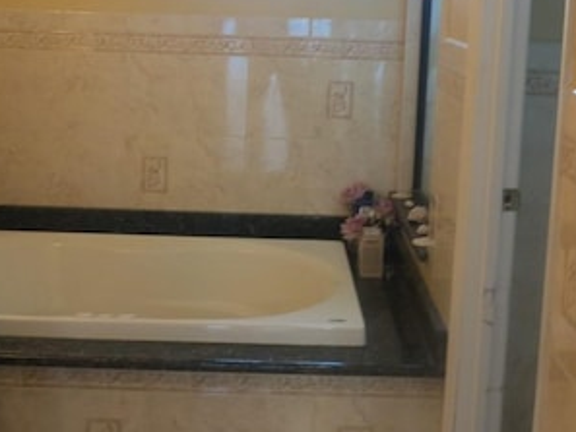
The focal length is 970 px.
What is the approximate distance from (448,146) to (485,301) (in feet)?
1.56

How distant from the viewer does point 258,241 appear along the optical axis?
3.57m

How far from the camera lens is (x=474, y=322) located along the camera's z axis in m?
2.49

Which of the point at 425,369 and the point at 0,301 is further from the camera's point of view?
the point at 0,301

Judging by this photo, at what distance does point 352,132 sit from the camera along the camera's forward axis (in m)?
3.56

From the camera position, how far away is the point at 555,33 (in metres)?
2.73

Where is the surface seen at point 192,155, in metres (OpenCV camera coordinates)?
(-0.35, -0.22, 3.57)

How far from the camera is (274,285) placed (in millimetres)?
3459

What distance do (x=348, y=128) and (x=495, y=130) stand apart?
125 cm

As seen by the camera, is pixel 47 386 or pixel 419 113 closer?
pixel 47 386

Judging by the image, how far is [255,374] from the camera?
2679 millimetres

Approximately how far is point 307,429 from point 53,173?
1.46 m

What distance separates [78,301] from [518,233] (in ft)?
5.22

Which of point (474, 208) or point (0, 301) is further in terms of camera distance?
point (0, 301)

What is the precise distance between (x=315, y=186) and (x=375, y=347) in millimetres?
982

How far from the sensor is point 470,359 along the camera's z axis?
2527 millimetres

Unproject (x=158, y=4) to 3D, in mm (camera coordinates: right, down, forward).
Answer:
(-468, -760, 3434)

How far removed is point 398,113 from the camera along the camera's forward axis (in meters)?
3.53

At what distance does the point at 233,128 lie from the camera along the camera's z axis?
11.6 ft

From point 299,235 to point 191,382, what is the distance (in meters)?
1.06

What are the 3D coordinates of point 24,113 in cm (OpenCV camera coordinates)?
(-97, -38, 352)
